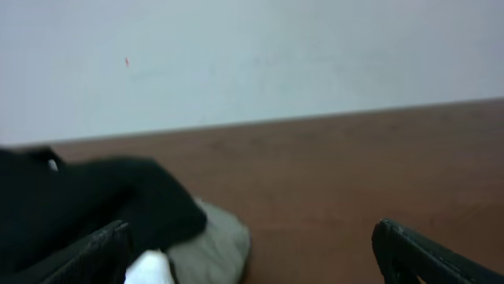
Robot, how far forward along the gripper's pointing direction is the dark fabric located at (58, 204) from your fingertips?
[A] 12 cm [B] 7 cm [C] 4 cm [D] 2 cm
[B] 7 cm
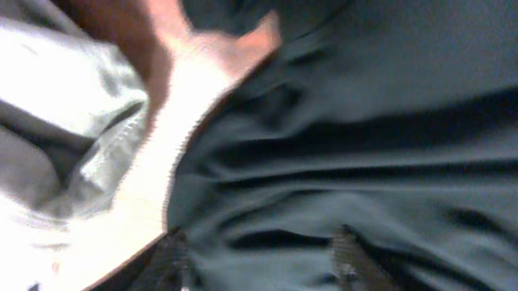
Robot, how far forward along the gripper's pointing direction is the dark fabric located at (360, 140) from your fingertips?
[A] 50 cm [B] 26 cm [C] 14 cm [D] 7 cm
[D] 7 cm
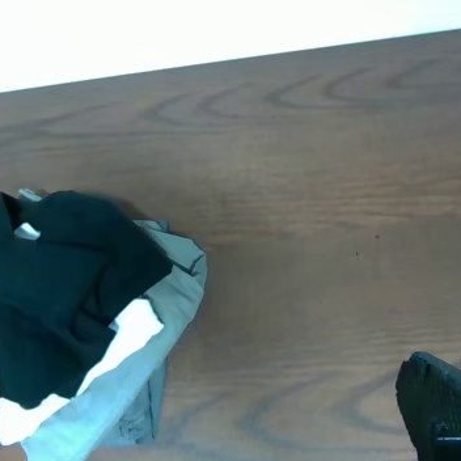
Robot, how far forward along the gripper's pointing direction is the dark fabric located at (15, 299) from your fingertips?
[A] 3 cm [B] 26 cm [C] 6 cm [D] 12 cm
[B] 26 cm
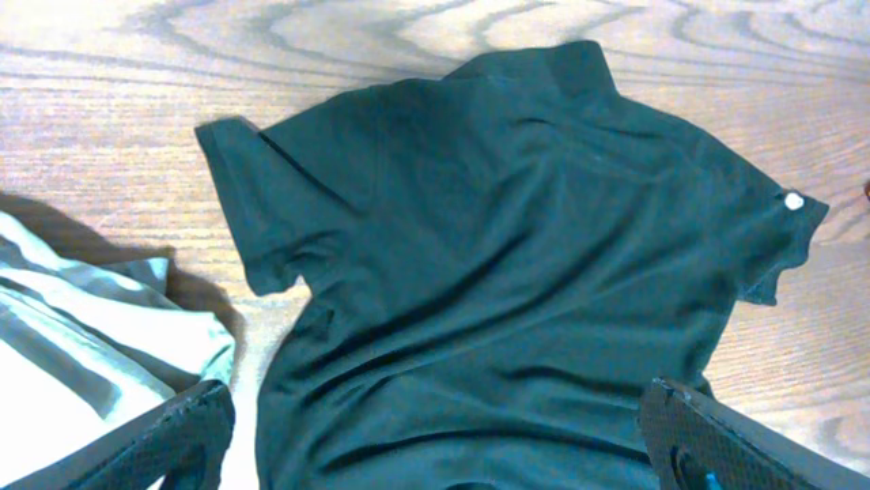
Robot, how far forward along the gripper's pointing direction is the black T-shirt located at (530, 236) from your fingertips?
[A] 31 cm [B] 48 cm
[A] 31 cm
